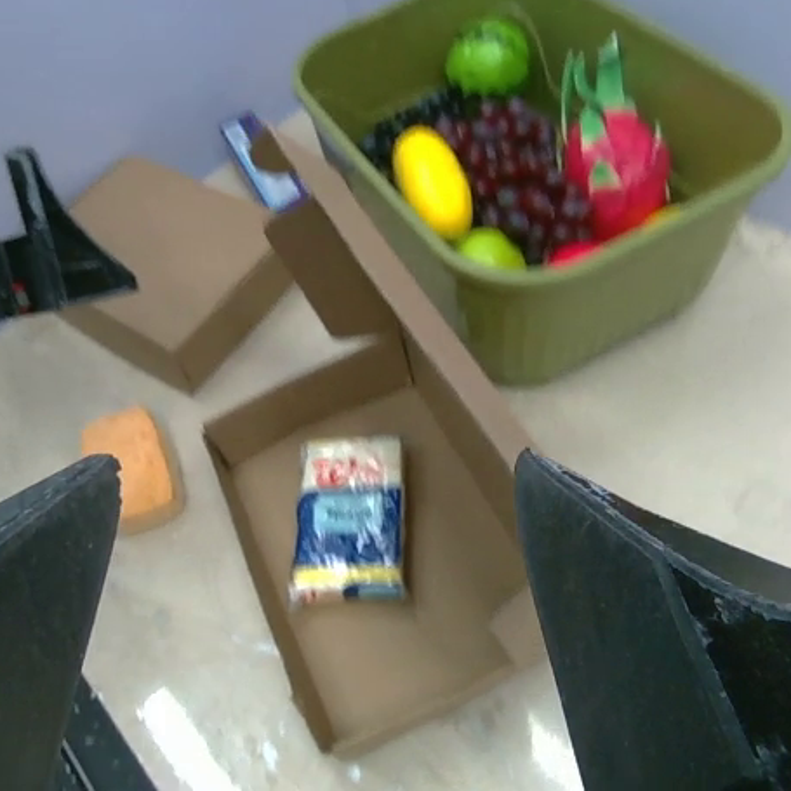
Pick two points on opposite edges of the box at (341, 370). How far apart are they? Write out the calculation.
Actual span ≈ 37.2 cm
Opposite edges: (262, 138), (457, 705)
Span in the image = sqrt((457 - 262)^2 + (705 - 138)^2) = 600 px
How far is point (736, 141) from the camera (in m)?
0.52
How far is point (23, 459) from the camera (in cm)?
64.7
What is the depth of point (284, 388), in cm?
55.5
